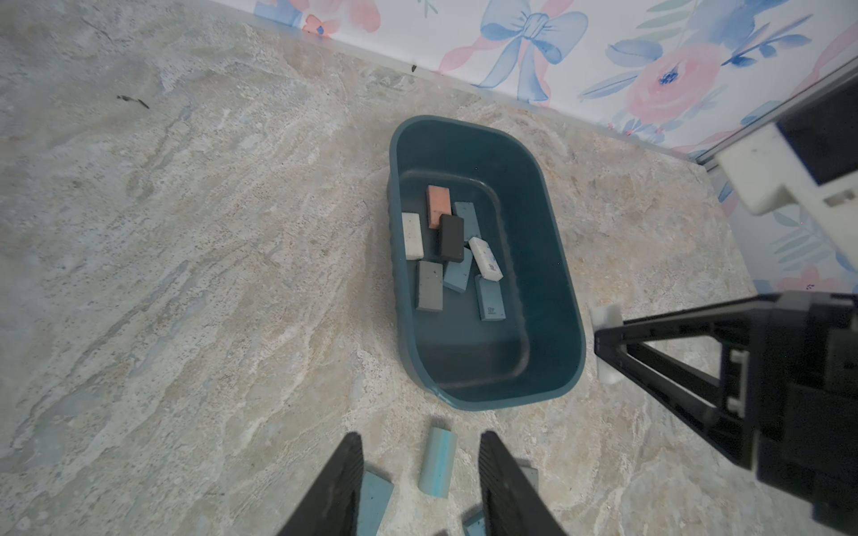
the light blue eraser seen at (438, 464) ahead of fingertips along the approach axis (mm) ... 85
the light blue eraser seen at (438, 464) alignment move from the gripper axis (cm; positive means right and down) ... (1.2, 14.4)
